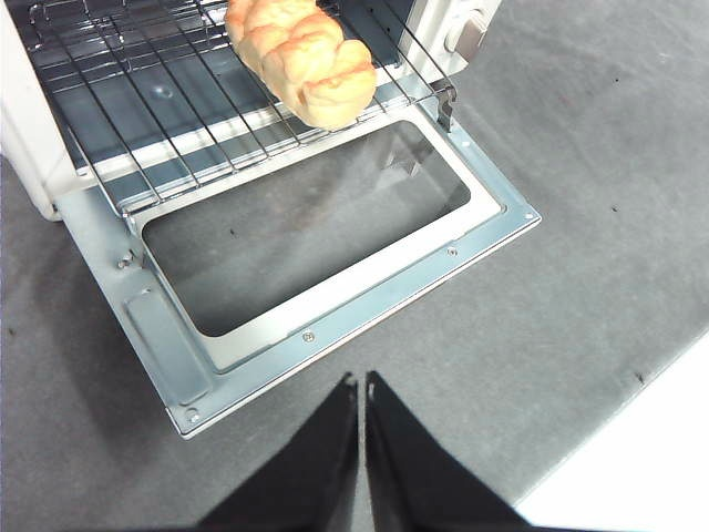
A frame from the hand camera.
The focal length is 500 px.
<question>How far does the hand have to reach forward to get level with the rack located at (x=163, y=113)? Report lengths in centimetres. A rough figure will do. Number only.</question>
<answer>27</answer>
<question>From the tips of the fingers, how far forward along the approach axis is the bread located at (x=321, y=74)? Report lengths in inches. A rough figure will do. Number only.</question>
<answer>8</answer>
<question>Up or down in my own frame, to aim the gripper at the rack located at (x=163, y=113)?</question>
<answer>up</answer>
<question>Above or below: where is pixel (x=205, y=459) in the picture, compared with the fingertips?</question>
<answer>below</answer>
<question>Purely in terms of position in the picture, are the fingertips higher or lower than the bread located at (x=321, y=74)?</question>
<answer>lower</answer>
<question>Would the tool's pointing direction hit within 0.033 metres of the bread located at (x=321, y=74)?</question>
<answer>no</answer>
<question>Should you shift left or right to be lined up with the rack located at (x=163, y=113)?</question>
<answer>left</answer>
